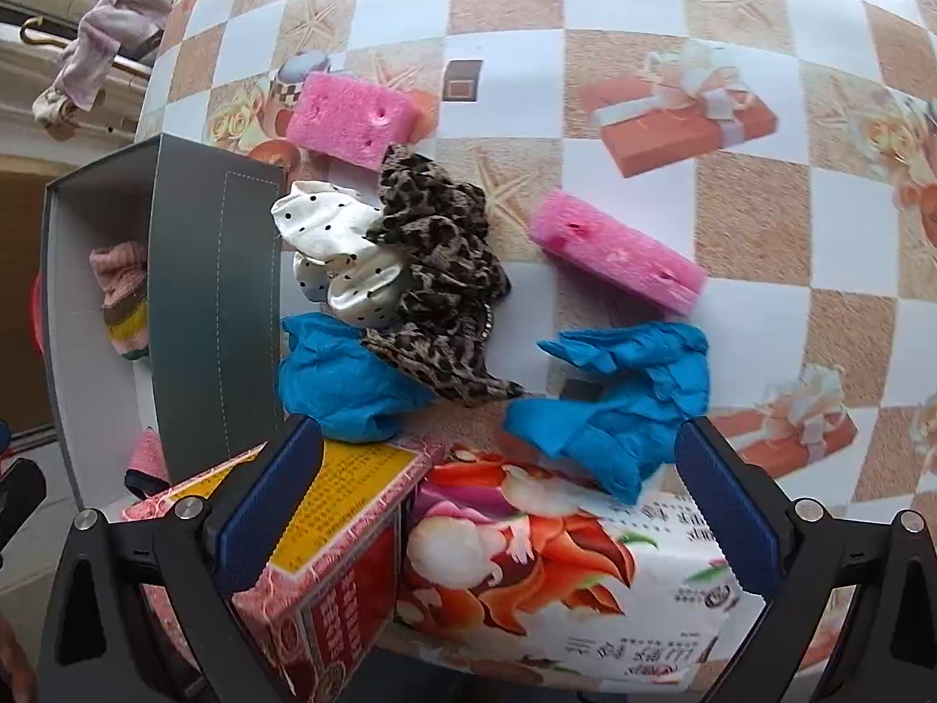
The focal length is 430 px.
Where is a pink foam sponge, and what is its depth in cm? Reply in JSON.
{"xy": [566, 224], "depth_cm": 15.3}
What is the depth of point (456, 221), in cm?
16.1
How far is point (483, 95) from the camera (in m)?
0.203
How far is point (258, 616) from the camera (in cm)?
7.6
